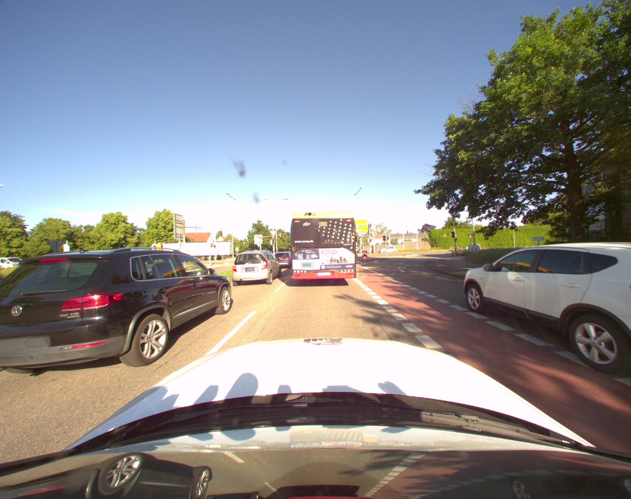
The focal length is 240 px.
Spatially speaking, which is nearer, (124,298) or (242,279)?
(124,298)

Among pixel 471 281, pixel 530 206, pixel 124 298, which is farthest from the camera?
pixel 530 206

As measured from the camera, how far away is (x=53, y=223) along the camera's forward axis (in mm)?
54910

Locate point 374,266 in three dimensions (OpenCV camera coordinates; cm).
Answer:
(452, 150, 1965)

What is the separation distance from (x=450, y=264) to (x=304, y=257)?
13188mm

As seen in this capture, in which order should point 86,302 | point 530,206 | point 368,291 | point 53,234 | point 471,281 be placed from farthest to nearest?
point 53,234, point 530,206, point 368,291, point 471,281, point 86,302

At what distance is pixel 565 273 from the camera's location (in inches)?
133

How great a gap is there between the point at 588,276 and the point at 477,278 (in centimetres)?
237

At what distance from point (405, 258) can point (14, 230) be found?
85375 mm

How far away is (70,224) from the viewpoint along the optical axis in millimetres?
66411

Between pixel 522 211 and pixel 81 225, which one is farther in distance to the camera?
pixel 81 225

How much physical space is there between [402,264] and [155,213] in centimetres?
5967

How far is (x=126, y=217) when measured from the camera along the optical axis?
195ft

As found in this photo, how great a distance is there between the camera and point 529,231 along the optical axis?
6720 cm

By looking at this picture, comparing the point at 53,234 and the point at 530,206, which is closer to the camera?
the point at 530,206

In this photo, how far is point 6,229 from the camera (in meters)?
53.7

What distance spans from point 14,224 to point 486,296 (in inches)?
3854

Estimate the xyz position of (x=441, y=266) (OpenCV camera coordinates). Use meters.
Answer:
(8.71, 1.27, 16.89)

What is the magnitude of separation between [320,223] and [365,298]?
3.41 m

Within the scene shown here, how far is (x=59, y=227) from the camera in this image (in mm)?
54515

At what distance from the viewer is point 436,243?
64.5 metres

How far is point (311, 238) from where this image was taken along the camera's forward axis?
361 inches

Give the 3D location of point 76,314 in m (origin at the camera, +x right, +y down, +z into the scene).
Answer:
(-2.83, 0.76, 2.74)
